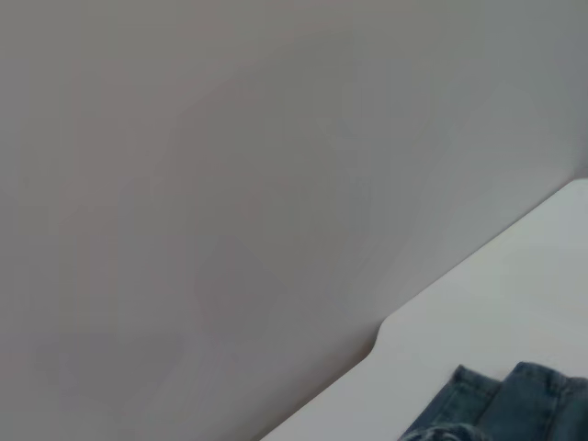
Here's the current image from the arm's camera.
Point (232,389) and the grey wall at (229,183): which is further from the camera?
point (232,389)
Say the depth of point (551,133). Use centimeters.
~66.0 cm
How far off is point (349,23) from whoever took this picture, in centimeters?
~40.6 cm
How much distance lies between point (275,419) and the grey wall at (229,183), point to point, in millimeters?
~262 mm
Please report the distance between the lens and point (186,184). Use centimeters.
~37.4 cm
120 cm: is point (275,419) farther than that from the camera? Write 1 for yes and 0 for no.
0
